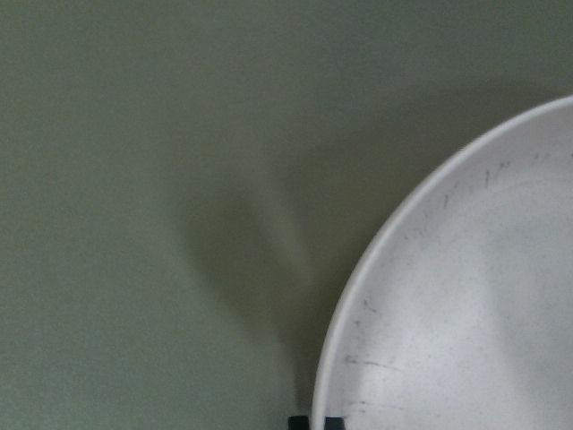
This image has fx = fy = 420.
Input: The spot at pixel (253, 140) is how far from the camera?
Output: 0.144 m
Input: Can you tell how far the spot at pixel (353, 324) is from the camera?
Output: 0.150 m
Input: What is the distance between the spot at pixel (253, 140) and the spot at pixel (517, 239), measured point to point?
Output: 0.113 m
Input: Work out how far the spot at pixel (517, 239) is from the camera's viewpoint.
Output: 0.168 m
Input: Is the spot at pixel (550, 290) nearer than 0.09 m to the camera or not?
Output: No
